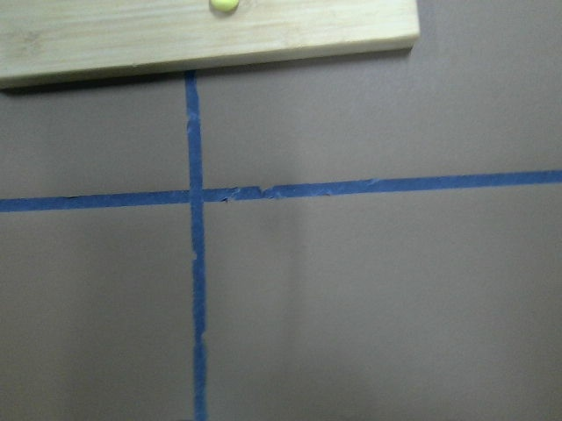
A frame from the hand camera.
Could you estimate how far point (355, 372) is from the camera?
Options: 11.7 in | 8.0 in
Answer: 11.7 in
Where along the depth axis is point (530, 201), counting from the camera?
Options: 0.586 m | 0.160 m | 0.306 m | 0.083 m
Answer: 0.306 m
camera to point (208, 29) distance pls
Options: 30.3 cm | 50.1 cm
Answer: 30.3 cm
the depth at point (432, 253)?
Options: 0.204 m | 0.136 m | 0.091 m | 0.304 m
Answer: 0.304 m
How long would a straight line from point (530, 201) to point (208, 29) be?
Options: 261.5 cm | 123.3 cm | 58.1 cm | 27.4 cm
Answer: 27.4 cm
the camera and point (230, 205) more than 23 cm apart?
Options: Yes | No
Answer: Yes
